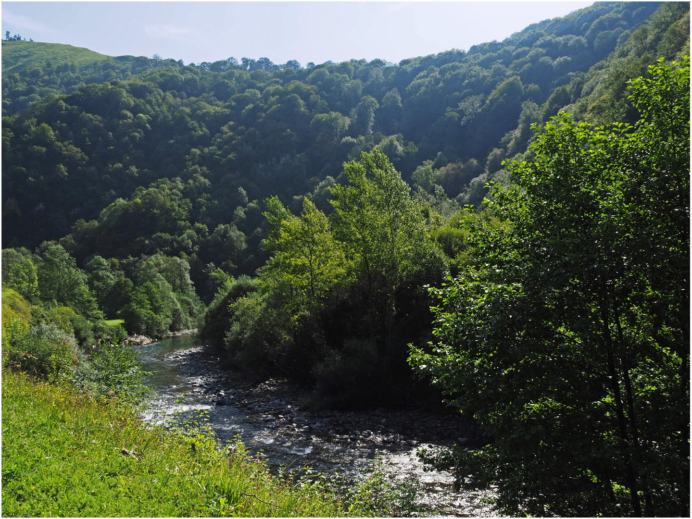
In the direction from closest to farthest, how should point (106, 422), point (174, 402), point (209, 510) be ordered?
point (209, 510) → point (106, 422) → point (174, 402)

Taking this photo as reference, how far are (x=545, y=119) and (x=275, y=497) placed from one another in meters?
89.4

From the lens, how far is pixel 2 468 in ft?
17.3

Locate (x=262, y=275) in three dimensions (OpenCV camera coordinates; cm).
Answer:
(-721, 140, 3148)

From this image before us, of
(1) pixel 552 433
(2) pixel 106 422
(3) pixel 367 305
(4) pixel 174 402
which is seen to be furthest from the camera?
(3) pixel 367 305

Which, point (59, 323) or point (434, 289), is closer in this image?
point (434, 289)

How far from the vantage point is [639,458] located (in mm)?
6102

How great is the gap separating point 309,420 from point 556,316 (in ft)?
44.7

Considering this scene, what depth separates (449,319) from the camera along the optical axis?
7559 mm

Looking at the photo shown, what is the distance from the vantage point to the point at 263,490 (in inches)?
266

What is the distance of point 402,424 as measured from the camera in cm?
1636

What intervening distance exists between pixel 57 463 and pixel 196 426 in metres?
8.92

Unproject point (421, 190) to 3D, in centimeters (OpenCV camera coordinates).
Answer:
(1028, -939, 4944)

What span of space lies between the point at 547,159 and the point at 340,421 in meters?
14.2

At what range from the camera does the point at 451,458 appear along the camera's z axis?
7.77m

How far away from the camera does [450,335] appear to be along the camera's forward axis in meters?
7.41

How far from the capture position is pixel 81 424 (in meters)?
7.55

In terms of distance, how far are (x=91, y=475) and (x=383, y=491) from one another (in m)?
7.37

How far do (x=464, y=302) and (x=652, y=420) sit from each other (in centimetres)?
382

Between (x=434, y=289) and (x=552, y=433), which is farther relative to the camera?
(x=434, y=289)

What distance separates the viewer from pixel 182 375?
27703 mm

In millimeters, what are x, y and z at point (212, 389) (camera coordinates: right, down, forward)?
(-8657, 8424, 23516)

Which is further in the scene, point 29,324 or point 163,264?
point 163,264
